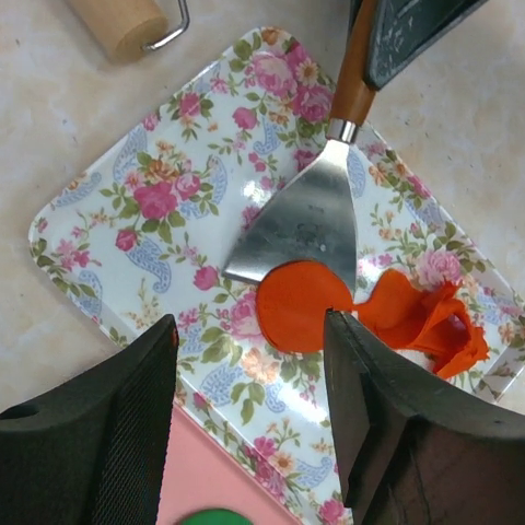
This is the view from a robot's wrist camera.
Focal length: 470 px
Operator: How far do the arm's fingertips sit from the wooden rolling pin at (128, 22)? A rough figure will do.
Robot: Approx. 207mm.
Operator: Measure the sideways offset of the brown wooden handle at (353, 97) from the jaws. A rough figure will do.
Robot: Right 57mm.
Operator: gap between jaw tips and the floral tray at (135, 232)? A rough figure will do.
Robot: Approx. 166mm.
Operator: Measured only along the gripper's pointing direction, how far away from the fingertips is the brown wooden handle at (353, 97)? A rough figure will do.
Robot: Approx. 172mm.
